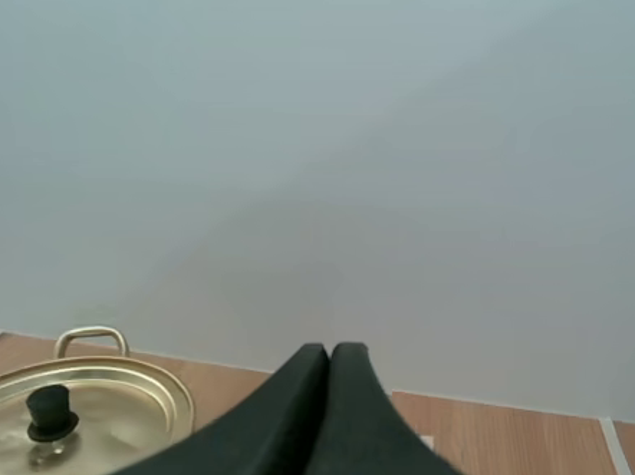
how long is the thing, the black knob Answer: approx. 3.3 cm
